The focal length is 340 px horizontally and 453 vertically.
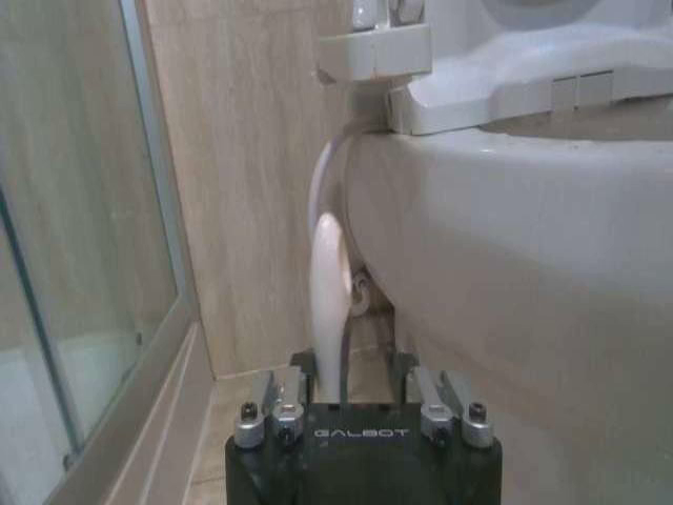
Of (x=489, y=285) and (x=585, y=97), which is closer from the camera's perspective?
(x=489, y=285)

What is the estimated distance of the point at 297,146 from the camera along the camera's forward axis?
70.0cm

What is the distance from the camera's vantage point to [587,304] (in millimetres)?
209

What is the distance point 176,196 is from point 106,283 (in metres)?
0.184

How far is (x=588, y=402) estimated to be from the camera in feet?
0.733

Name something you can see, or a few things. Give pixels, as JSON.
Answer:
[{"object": "toilet brush handle", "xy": [328, 304]}]

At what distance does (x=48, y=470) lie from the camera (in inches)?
15.91

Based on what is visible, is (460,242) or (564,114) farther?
(564,114)

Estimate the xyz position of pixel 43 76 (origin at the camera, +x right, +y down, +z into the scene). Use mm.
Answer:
(-386, -179, 443)

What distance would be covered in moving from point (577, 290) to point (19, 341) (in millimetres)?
541

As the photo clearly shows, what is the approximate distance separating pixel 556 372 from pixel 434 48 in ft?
0.987

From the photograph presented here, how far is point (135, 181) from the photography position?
633 millimetres

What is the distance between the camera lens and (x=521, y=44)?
422 millimetres

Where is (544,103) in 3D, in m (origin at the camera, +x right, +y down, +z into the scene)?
(0.245, -0.139, 0.404)

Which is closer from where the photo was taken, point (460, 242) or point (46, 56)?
point (460, 242)

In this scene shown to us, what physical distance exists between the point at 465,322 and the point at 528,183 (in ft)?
0.363

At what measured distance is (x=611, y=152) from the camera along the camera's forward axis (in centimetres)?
19.8

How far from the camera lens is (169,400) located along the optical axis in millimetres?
607
